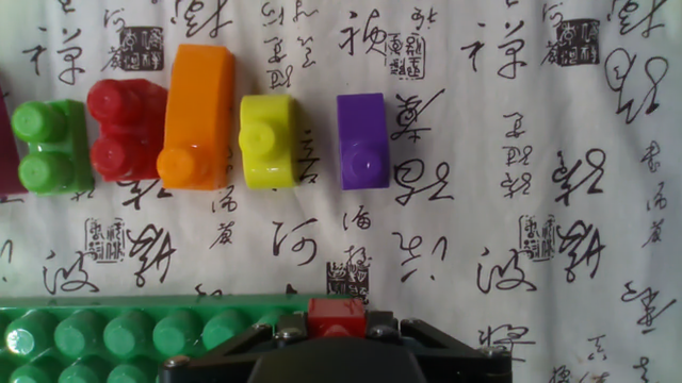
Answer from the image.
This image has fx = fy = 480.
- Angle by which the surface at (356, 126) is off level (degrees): 27
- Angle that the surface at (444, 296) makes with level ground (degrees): 0
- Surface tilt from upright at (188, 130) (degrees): 79
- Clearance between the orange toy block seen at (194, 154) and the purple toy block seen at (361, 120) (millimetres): 70
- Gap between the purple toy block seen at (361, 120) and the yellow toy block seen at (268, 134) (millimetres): 27
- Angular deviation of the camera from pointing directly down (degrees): 3
